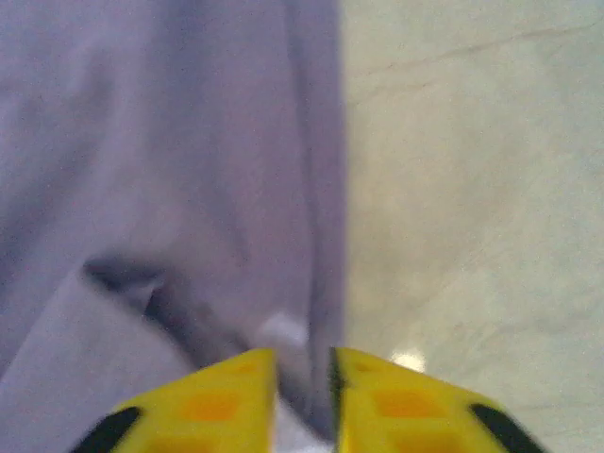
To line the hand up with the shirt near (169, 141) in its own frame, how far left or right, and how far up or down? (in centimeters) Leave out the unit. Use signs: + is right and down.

-4.0, -4.7

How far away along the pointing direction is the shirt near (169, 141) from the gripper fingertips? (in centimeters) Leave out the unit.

4.3

